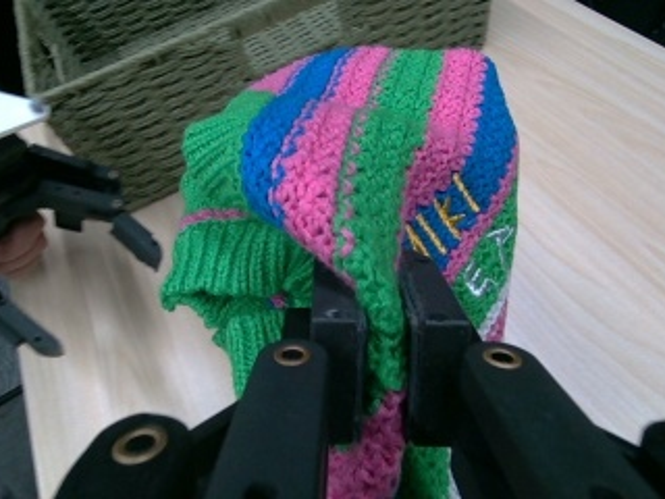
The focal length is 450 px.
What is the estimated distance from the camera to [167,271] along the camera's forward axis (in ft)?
1.153

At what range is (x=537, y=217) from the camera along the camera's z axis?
1.093ft

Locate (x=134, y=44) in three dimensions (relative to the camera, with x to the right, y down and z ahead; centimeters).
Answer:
(-23.2, -23.9, 52.1)

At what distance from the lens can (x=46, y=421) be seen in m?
0.299

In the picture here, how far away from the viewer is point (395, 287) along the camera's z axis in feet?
0.283

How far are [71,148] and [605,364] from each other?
0.386 meters

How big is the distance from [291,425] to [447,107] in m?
0.090

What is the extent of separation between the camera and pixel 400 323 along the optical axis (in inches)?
3.23

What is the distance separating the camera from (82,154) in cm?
33.2

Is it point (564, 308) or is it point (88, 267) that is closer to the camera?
point (564, 308)

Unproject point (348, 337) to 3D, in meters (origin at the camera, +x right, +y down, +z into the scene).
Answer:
(0.003, 0.015, 0.075)

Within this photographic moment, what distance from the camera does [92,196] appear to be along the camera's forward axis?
0.922ft

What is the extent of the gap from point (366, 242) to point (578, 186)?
319mm

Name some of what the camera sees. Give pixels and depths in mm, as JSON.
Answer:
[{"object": "knitted hat", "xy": [375, 188], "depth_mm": 92}, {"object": "basket", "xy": [196, 63], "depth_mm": 322}]

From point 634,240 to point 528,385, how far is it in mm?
310

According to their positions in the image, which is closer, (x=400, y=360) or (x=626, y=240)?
(x=400, y=360)

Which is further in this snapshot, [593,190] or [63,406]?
[593,190]

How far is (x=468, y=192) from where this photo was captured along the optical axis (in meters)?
0.114
